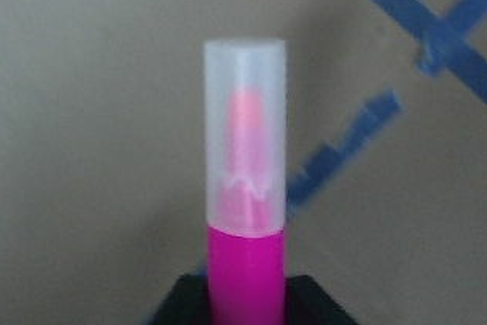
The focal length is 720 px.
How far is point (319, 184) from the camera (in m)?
0.223
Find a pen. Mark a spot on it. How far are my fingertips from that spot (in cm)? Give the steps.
Where the fingertips would meet: pixel (243, 314), depth ≈ 16.0 cm
Pen: pixel (243, 69), depth ≈ 14.2 cm
Forward = object depth − fingertip depth = 14.2 − 16.0 = -1.8 cm
Right of the fingertips ≈ -0.1 cm
Down from the fingertips ≈ -5.5 cm
Distance = √(forward² + right² + down²) = √((-1.8)² + (-0.1)² + (-5.5)²) = 5.8 cm
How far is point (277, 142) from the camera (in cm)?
14.6
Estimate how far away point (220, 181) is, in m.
0.145
